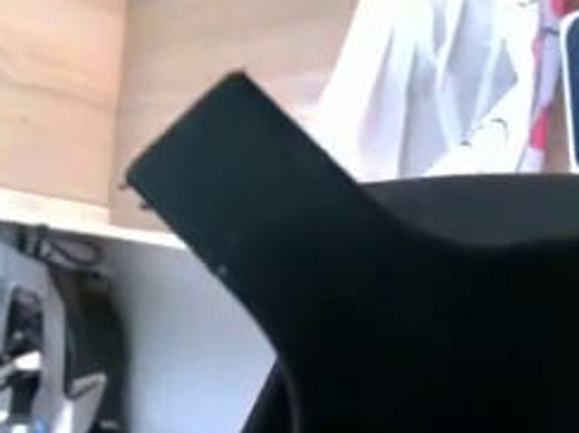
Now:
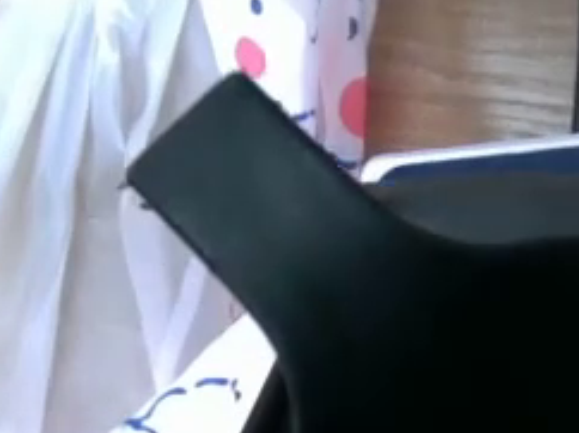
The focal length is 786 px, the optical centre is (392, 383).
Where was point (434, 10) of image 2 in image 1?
out of view
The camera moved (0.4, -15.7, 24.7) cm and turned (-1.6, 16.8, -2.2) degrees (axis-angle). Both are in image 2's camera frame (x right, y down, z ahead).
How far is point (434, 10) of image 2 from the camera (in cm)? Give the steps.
In image 1: out of view, so can't triangulate
Estimated depth ≈ 27.4 cm
